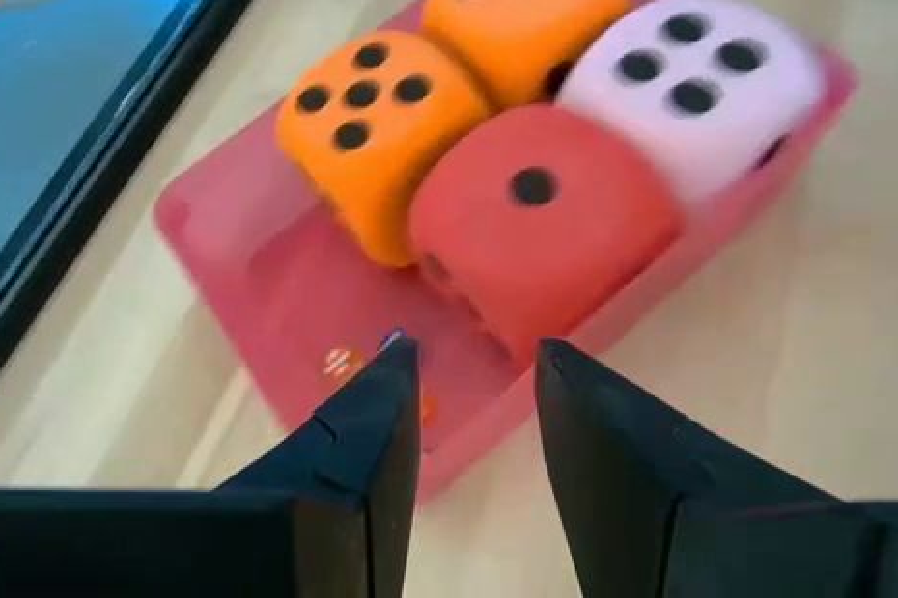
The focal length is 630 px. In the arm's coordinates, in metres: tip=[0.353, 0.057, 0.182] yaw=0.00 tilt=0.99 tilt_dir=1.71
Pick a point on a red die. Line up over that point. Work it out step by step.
Red die: at (551, 220)
Where the gripper would land: (529, 555)
Gap right in the picture ≈ 0.023 m
Gap up in the picture ≈ 0.096 m
Picture right, in the arm's axes = (cos(yaw), sin(yaw)) = (cos(0.00), sin(0.00)) = (1.000, 0.000)
Picture up, in the arm's axes = (-sin(yaw), cos(yaw)) = (0.000, 1.000)
Move = gap right × picture right + gap up × picture up = 0.023 × (1.000, 0.000) + 0.096 × (0.000, 1.000) = (0.023, 0.096) m
New position = tip + move = (0.353, 0.057) + (0.023, 0.096) = (0.376, 0.153) m
Length of the move = √(0.023² + 0.096²) = 0.099 m
Lined up before the move (within 0.02 m)? 0.099 ≥ 0.02, so no
